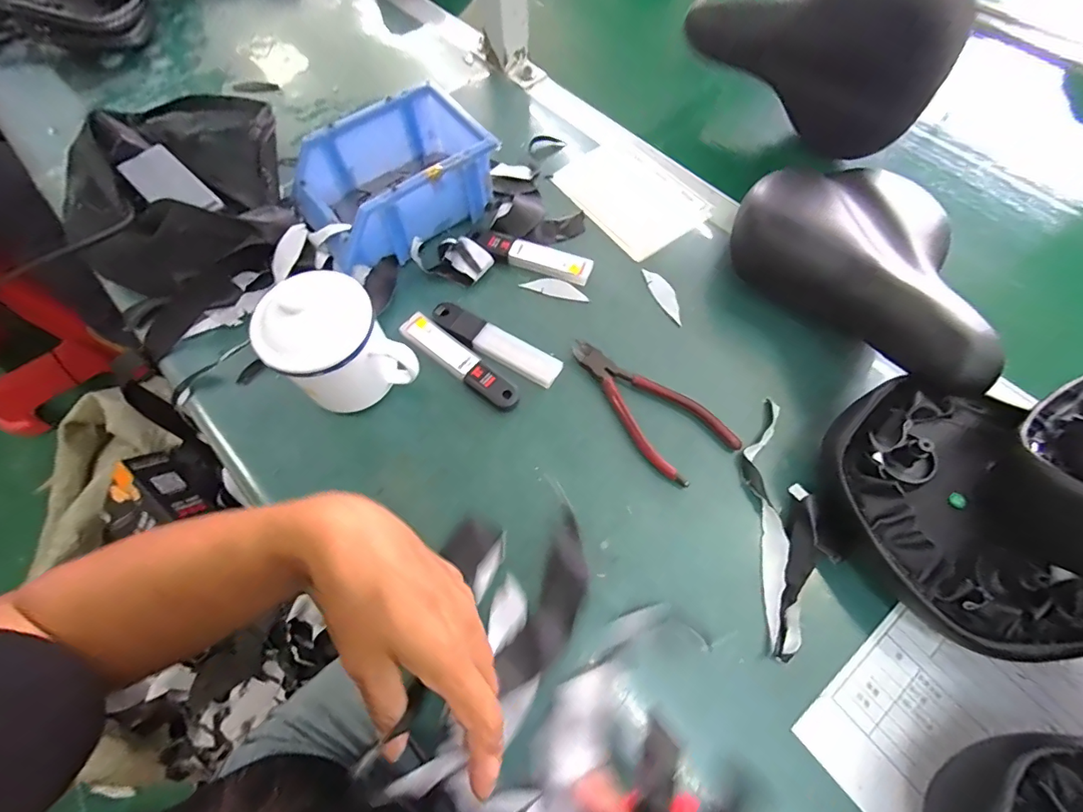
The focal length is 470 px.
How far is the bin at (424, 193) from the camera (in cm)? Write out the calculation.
Edges: (306, 222), (489, 132)
True span across the view ~ 20.2 cm
Span in the image = sqrt((489 - 306)**2 + (222 - 132)**2) = 204 px
Depth = focal length * true span / span in the image = 470 * 20.2 / 204 = 46.5 cm
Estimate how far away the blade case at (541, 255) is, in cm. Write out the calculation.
Edges: (475, 239), (590, 275)
True span across the view ~ 11.7 cm
Span in the image = sqrt((590 - 475)**2 + (275 - 239)**2) = 121 px
Depth = focal length * true span / span in the image = 470 * 11.7 / 121 = 45.4 cm
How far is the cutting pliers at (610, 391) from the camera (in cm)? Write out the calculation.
Edges: (577, 341), (741, 448)
True span across the view ~ 16.4 cm
Span in the image = sqrt((741 - 577)**2 + (448 - 341)**2) = 196 px
Depth = focal length * true span / span in the image = 470 * 16.4 / 196 = 39.3 cm
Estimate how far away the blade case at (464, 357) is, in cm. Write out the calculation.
Edges: (406, 320), (516, 405)
True span across the view ~ 12.1 cm
Span in the image = sqrt((516 - 406)**2 + (405 - 320)**2) = 139 px
Depth = focal length * true span / span in the image = 470 * 12.1 / 139 = 40.9 cm
